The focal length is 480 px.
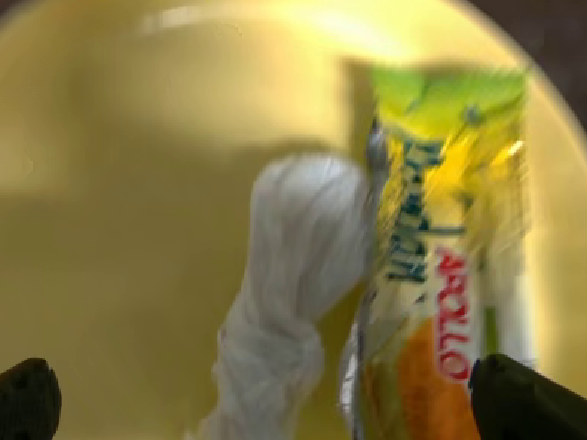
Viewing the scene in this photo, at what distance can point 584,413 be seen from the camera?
7.2cm

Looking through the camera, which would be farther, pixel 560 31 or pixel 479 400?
pixel 560 31

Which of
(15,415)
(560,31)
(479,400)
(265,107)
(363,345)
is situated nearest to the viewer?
(15,415)

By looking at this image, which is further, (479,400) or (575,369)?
(575,369)

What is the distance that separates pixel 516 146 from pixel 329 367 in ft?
0.256

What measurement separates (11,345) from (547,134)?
15.4 cm

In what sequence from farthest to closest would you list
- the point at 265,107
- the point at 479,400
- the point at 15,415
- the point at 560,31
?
the point at 560,31 > the point at 265,107 > the point at 479,400 > the point at 15,415

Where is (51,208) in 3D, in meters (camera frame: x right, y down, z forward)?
(-0.066, -0.003, 0.127)

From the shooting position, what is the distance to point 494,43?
13.6 cm

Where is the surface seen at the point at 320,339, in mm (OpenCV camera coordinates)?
(7, 32, 129)

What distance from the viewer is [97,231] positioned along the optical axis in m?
0.130

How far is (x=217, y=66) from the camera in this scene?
0.463 feet

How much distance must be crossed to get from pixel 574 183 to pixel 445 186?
0.038 m

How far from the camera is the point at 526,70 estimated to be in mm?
136

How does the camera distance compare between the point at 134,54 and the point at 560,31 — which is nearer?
the point at 134,54

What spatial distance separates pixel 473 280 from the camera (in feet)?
0.403

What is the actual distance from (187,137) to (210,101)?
0.041 ft

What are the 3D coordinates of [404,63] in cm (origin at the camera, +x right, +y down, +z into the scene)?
(3.2, -4.6, 14.3)

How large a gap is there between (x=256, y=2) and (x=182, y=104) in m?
0.037

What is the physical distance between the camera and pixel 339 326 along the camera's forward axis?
0.443 feet

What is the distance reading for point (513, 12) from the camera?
0.552ft

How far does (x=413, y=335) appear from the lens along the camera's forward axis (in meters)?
0.119
